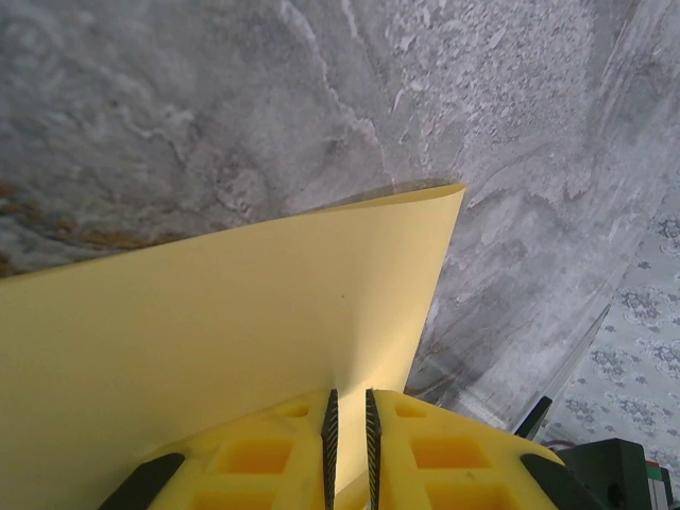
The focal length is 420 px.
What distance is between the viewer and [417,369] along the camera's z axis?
0.438ft

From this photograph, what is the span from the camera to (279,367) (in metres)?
0.075

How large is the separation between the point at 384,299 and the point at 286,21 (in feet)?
0.191

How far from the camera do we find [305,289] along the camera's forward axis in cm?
7.1

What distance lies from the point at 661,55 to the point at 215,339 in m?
0.229

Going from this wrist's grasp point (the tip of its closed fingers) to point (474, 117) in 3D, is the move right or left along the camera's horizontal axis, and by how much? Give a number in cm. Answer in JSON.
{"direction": "right", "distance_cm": 2.7}

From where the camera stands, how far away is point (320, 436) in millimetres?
67

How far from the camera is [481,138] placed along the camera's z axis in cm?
9.8

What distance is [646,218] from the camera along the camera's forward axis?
0.439 metres

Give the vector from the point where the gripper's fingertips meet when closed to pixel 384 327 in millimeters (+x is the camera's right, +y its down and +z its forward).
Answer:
(8, -18, 4)

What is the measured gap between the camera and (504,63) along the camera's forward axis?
90mm

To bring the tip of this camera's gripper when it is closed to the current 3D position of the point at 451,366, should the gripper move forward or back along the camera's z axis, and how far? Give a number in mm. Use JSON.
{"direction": "forward", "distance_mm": 66}

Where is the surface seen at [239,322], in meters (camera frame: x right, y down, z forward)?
(-0.016, 0.010, 0.064)

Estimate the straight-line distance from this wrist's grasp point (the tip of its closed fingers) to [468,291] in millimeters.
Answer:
63

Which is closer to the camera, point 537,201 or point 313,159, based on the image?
point 313,159

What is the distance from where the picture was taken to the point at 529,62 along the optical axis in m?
0.099

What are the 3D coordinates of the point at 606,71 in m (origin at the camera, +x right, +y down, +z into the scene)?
(0.089, -0.063, 0.141)

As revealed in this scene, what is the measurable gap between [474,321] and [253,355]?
0.107 metres

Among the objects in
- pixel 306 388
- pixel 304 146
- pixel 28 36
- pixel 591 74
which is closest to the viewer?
pixel 28 36

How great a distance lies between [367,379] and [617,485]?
0.285 ft

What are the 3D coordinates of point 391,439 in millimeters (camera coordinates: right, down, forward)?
(7, 29, 66)

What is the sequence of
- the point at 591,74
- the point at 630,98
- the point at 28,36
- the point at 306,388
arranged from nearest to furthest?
1. the point at 28,36
2. the point at 306,388
3. the point at 591,74
4. the point at 630,98

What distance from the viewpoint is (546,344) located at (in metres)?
0.312

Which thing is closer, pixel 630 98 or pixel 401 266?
pixel 401 266

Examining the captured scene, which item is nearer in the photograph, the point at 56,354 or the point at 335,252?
the point at 56,354

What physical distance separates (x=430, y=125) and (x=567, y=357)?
48.7 cm

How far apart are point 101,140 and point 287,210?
0.027m
